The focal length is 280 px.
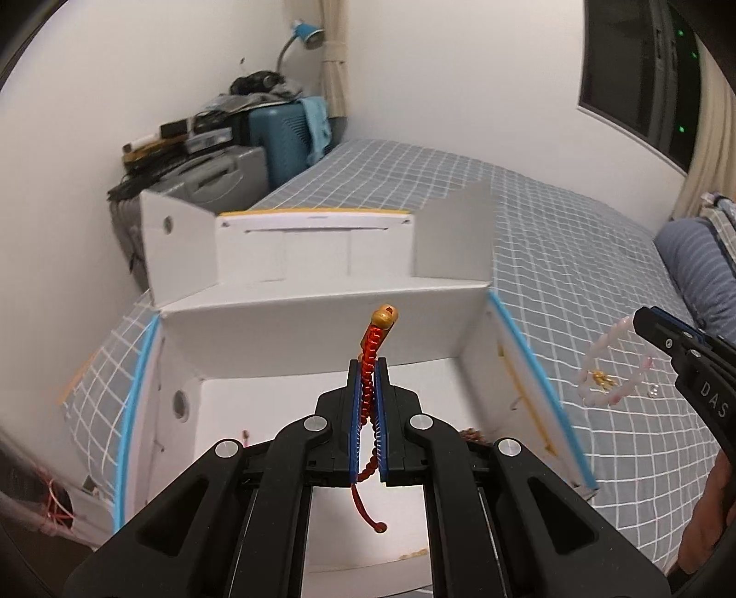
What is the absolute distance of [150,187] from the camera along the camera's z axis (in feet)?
1.558

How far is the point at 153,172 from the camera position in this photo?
1.605 feet

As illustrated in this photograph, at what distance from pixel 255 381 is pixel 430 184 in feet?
2.583

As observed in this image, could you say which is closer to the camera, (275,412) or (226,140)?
(275,412)

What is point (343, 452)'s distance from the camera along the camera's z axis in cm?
7.0

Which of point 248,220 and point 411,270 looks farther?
point 411,270

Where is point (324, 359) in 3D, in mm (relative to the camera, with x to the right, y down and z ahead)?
(-45, 62, 299)

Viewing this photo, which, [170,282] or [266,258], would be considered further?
[266,258]

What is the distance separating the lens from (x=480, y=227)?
0.942 feet

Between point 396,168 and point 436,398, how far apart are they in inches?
32.49

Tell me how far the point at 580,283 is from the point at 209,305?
70.8 cm

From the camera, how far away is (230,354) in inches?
10.50

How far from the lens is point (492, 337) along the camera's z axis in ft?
0.881

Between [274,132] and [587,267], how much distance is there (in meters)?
0.981

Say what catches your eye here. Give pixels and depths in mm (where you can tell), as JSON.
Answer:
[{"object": "open white box", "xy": [294, 331], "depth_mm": 261}, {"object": "red cord bracelet", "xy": [372, 349]}]

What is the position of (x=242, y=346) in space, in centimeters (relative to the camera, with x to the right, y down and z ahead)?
(-12.3, 4.4, 26.1)

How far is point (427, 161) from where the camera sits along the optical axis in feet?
3.054

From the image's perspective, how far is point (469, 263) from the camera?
0.313 m
